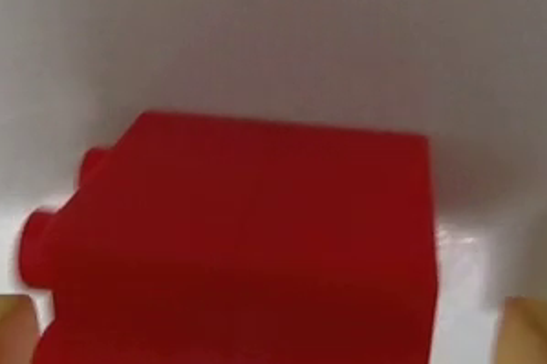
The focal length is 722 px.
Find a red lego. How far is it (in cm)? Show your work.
Pixel: (245, 296)
Endpoints: (51, 294), (434, 328)
Span in pixels = √((434 − 51)² + (328 − 294)²) = 385 px
Actual span ≈ 3.8 cm
Depth = focal length × actual span ÷ span in pixels = 722 × 3.8 ÷ 385 = 7.1 cm
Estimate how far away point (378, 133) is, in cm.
9.3
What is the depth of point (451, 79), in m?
0.090
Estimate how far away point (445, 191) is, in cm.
9.5
